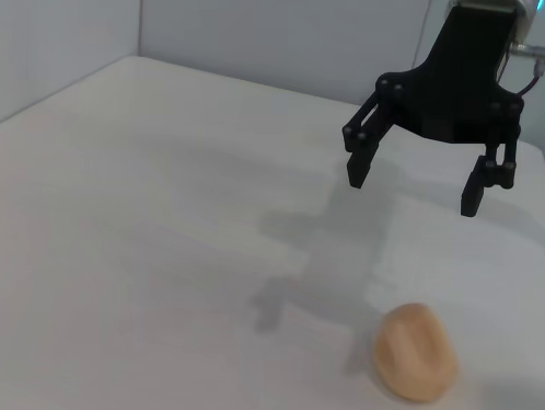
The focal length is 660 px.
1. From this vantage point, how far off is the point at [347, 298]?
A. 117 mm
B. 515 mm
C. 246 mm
B.
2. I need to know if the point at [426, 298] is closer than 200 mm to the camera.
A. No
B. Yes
A.
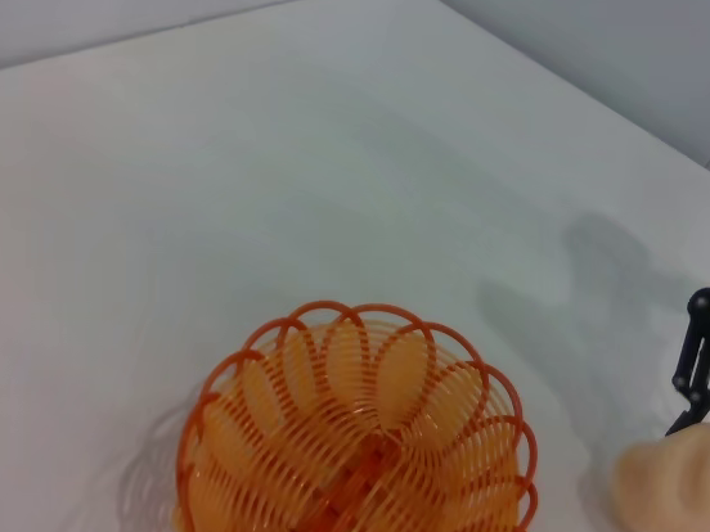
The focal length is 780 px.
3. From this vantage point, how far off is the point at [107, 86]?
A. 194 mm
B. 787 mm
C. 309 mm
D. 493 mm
D.
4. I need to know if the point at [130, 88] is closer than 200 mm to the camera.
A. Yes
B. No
B.
